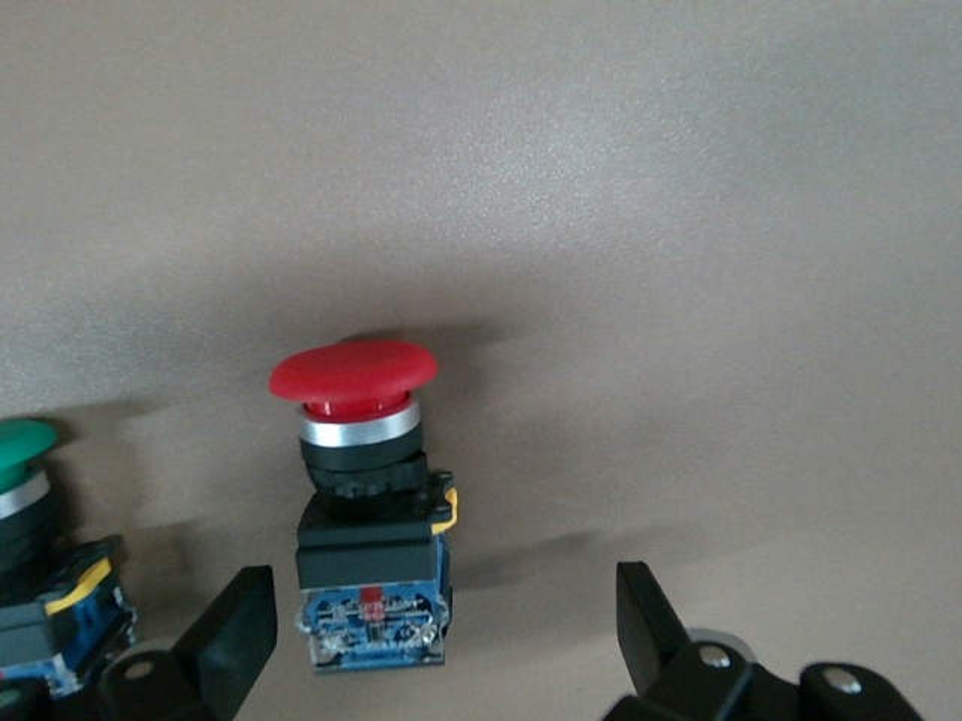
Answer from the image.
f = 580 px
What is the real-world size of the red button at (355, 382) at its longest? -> I'd put the red button at (355, 382) at 3.6 centimetres.
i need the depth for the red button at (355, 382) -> The camera is 13.2 centimetres from the red button at (355, 382).
